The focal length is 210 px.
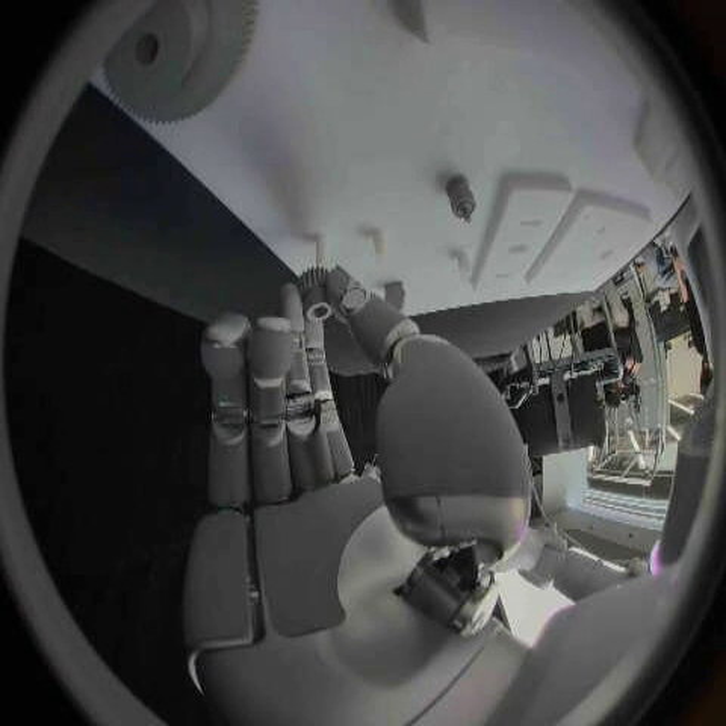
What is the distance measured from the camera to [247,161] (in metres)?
0.073

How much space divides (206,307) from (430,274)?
9.96 inches

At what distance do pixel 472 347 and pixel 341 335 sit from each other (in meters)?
0.339

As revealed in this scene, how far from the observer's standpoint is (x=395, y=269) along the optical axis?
0.170 metres

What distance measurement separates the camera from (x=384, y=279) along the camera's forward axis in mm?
183

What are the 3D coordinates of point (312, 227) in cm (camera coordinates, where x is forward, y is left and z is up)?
(12.0, 2.9, 7.0)

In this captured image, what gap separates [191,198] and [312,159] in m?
0.079

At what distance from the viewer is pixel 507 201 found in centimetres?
8.7

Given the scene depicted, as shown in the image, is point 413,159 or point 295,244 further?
point 295,244

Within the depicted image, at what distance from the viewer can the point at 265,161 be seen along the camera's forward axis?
0.075m

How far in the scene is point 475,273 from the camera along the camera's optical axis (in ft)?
0.556

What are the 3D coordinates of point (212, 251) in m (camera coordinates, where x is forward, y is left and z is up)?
(0.129, 0.114, 0.069)

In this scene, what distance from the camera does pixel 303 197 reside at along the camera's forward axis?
3.89 inches

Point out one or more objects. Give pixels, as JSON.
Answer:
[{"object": "pale grey toothed gear", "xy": [180, 59]}]

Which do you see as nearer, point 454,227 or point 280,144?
point 280,144

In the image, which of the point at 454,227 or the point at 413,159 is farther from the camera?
the point at 454,227

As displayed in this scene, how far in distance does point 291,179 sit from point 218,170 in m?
0.039

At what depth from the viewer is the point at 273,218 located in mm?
109
